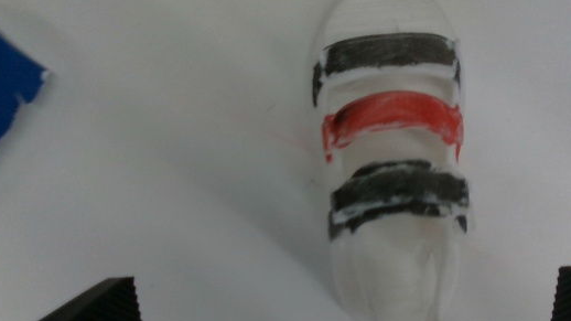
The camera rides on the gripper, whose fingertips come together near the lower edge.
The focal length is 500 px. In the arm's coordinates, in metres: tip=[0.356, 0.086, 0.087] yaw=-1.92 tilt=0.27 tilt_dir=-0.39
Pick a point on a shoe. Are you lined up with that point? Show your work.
Shoe: at (391, 182)
Where the gripper would land: (353, 262)
Offset right in the image ≈ 0.010 m
Offset up in the image ≈ 0.027 m
Image right, in the arm's axes = (cos(yaw), sin(yaw)) = (cos(-1.92), sin(-1.92)) = (-0.342, -0.940)
Image up, in the arm's axes = (-sin(yaw), cos(yaw)) = (0.940, -0.342)
Move = offset right × image right + offset up × image up = 0.010 × (-0.342, -0.940) + 0.027 × (0.940, -0.342) = (0.022, -0.019) m
Target = tip + move = (0.356, 0.086) + (0.022, -0.019) = (0.378, 0.067) m
Distance to move = √(0.022² + (-0.019)²) = 0.029 m
Lined up (within 0.02 m)? 0.029 ≥ 0.02, so no
